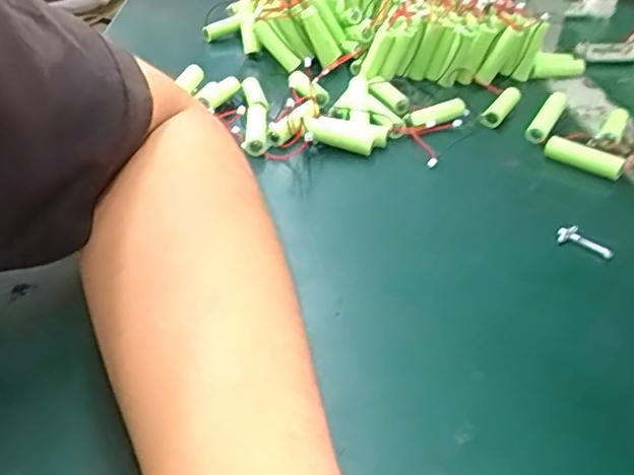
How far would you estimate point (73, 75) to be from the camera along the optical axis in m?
0.23

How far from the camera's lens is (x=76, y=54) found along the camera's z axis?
0.786ft

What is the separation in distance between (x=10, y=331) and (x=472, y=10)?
44.8 centimetres

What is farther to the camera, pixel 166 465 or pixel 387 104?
pixel 387 104

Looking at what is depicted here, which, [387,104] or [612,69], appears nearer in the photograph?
[387,104]

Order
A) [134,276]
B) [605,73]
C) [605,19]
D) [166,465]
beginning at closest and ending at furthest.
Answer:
[166,465] → [134,276] → [605,73] → [605,19]

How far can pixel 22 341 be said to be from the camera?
287 millimetres

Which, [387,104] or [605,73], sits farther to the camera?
[605,73]

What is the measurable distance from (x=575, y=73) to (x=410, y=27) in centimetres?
18.0

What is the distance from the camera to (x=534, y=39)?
52.8 centimetres

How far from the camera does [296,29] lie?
0.53 m

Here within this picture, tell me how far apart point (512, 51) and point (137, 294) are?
1.377 ft

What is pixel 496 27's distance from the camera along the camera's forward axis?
52.5 cm

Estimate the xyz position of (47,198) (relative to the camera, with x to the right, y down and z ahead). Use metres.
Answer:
(-0.099, -0.014, 0.230)

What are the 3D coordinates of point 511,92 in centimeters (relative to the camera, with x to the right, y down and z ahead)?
(15.9, -11.8, 50.8)

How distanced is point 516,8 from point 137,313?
0.46 m

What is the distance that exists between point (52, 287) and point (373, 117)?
23.7cm

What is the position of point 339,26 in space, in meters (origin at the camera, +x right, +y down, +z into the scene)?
(0.021, -0.192, 0.566)

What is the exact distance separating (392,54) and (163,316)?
1.254 ft

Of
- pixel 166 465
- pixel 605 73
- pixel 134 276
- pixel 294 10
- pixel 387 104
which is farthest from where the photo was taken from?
pixel 605 73

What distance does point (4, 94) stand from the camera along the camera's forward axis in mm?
208

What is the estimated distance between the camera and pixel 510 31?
20.65 inches

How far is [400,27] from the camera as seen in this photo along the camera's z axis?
518 millimetres
